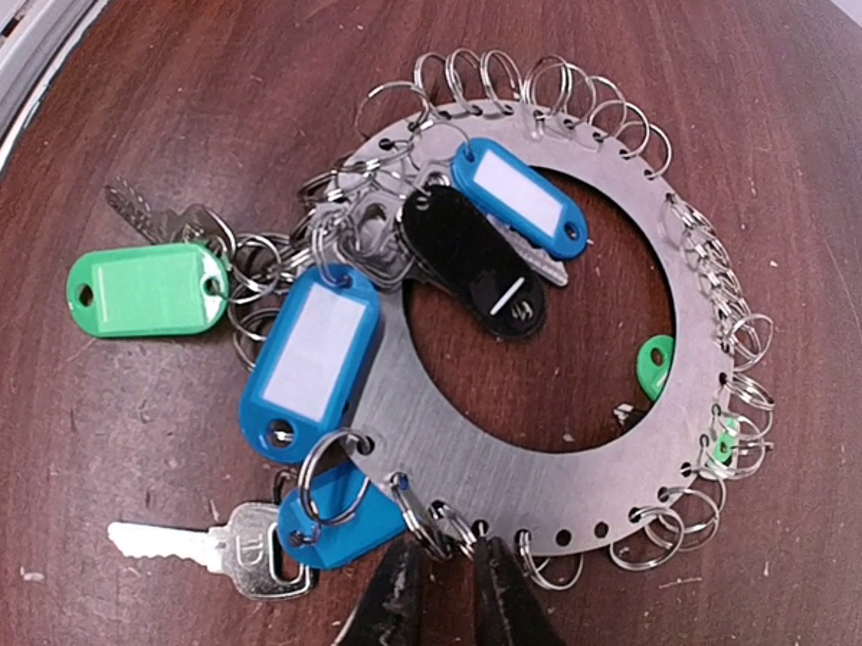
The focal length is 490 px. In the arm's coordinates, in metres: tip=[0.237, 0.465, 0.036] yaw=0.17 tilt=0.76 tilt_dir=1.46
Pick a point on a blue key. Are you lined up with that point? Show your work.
Blue key: at (379, 522)
Where the gripper would land if lowered vertically: (435, 549)
Error right in the image ≈ -0.013 m
Error up in the image ≈ 0.006 m
Image right, in the arm's axes = (cos(yaw), sin(yaw)) = (cos(0.17), sin(0.17)) = (0.986, 0.169)
Image up, in the arm's axes = (-sin(yaw), cos(yaw)) = (-0.169, 0.986)
Move = error right * image right + error up * image up = -0.013 * (0.986, 0.169) + 0.006 * (-0.169, 0.986) = (-0.014, 0.004) m
Goal = tip + move = (0.237, 0.465) + (-0.014, 0.004) = (0.223, 0.469) m
Length of the move = sqrt((-0.014)^2 + 0.004^2) = 0.015 m
Lined up (within 0.02 m)? 0.015 < 0.02, so yes
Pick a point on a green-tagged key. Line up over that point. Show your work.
Green-tagged key: at (154, 289)
Where the gripper would land if lowered vertically: (435, 549)
Error right in the image ≈ -0.069 m
Error up in the image ≈ 0.059 m
Image right, in the arm's axes = (cos(yaw), sin(yaw)) = (cos(0.17), sin(0.17)) = (0.986, 0.169)
Image up, in the arm's axes = (-sin(yaw), cos(yaw)) = (-0.169, 0.986)
Move = error right * image right + error up * image up = -0.069 * (0.986, 0.169) + 0.059 * (-0.169, 0.986) = (-0.078, 0.047) m
Goal = tip + move = (0.237, 0.465) + (-0.078, 0.047) = (0.159, 0.512) m
Length of the move = sqrt((-0.078)^2 + 0.047^2) = 0.091 m
Lined up before moving (within 0.02 m)? 0.091 >= 0.02, so no
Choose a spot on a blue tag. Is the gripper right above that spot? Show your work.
Blue tag: at (507, 189)
Where the gripper would land if lowered vertically: (435, 549)
Error right in the image ≈ 0.022 m
Error up in the image ≈ 0.094 m
Image right, in the arm's axes = (cos(yaw), sin(yaw)) = (cos(0.17), sin(0.17)) = (0.986, 0.169)
Image up, in the arm's axes = (-sin(yaw), cos(yaw)) = (-0.169, 0.986)
Move = error right * image right + error up * image up = 0.022 * (0.986, 0.169) + 0.094 * (-0.169, 0.986) = (0.006, 0.096) m
Goal = tip + move = (0.237, 0.465) + (0.006, 0.096) = (0.243, 0.561) m
Length of the move = sqrt(0.006^2 + 0.096^2) = 0.096 m
Lined up (within 0.02 m)? 0.096 >= 0.02, so no
